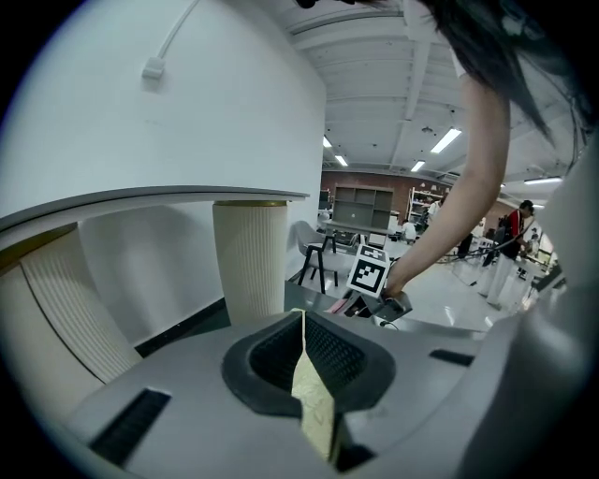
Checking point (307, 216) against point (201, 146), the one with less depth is point (201, 146).
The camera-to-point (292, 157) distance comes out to 1.23 m.
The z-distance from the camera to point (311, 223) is 1.91 m.
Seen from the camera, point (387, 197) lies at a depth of 1.80 m.
